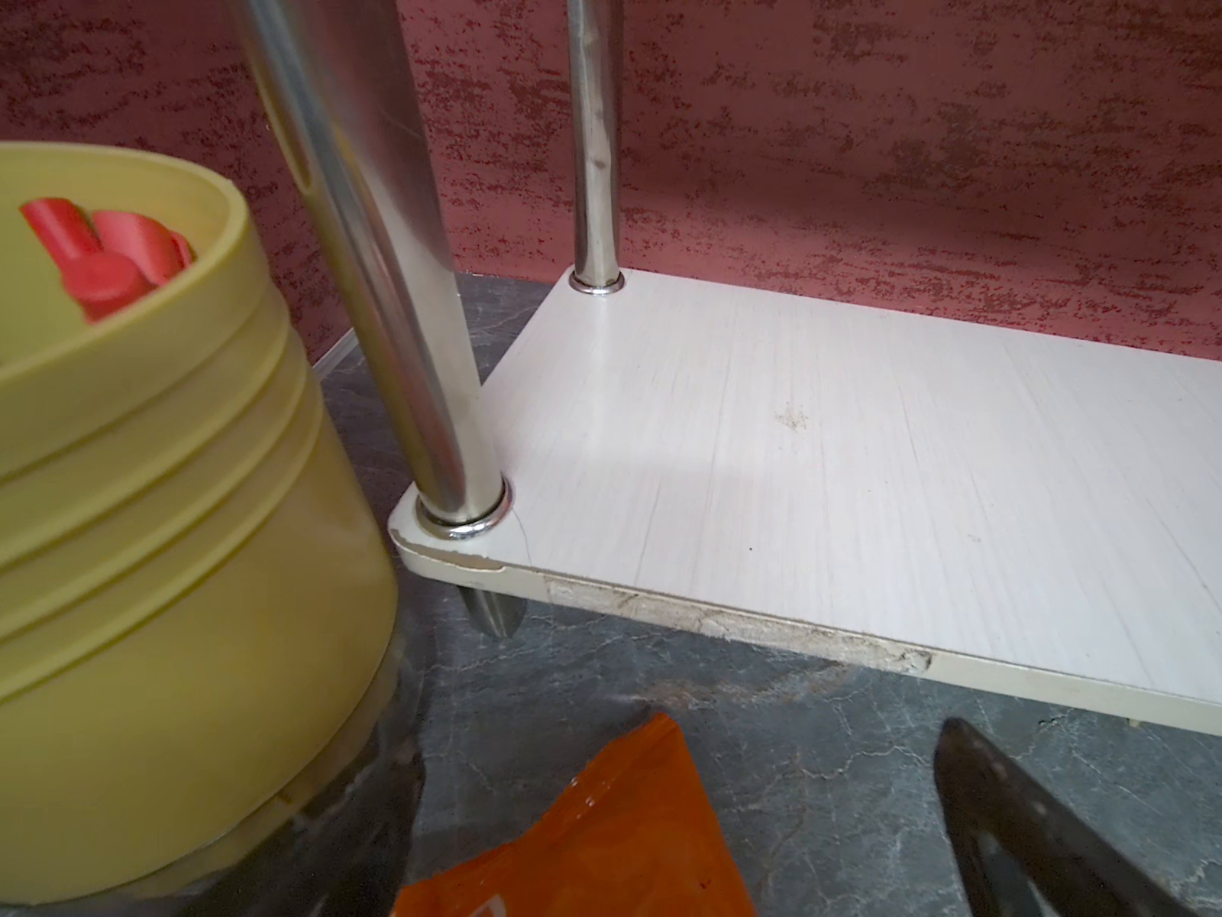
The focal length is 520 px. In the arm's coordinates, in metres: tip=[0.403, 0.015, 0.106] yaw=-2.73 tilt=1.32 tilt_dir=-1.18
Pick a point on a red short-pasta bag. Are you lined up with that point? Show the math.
Red short-pasta bag: pixel (625, 848)
Spot straight below the gripper: (657, 855)
Offset right in the image ≈ -0.009 m
Offset up in the image ≈ 0.000 m
Image right, in the arm's axes = (cos(yaw), sin(yaw)) = (cos(-2.73), sin(-2.73)) = (-0.916, -0.400)
Image up, in the arm's axes = (-sin(yaw), cos(yaw)) = (0.400, -0.916)
Move = offset right × image right + offset up × image up = -0.009 × (-0.916, -0.400) + 0.000 × (0.400, -0.916) = (0.008, 0.004) m
Goal = tip + move = (0.403, 0.015) + (0.008, 0.004) = (0.411, 0.019) m
Distance to move = √(0.008² + 0.004²) = 0.009 m
Lined up (within 0.02 m)? 0.009 < 0.02, so yes
